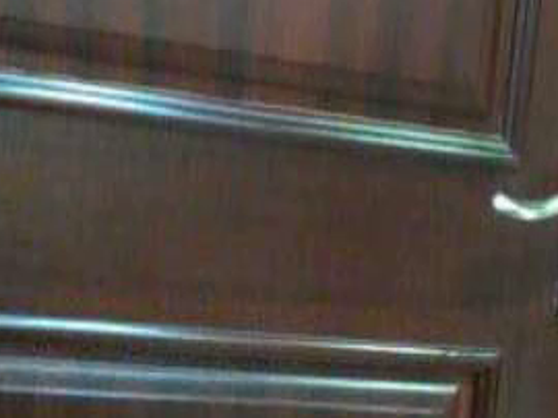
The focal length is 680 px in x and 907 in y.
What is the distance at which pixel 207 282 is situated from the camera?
0.595 metres

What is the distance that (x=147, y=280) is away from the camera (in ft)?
1.960

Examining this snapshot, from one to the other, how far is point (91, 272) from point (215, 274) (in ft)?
0.317

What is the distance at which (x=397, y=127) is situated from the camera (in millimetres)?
567

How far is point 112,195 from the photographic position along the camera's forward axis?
0.586m

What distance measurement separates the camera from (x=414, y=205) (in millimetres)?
576

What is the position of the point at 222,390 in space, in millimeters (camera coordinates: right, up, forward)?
(-45, -117, 612)

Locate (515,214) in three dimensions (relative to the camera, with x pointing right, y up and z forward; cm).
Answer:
(19.9, -0.2, 54.2)

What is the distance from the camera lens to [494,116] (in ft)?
1.843

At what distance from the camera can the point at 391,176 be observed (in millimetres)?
573

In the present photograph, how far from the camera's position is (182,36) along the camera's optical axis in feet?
1.859

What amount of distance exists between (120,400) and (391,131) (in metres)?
0.285

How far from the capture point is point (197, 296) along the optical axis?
598 mm

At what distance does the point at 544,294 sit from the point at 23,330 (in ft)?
1.446

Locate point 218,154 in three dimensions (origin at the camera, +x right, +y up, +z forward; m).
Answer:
(-0.045, 0.034, 0.577)

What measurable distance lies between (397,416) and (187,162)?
249 mm

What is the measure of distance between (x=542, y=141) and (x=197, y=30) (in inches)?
11.67

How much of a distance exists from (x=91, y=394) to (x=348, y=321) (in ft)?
0.712
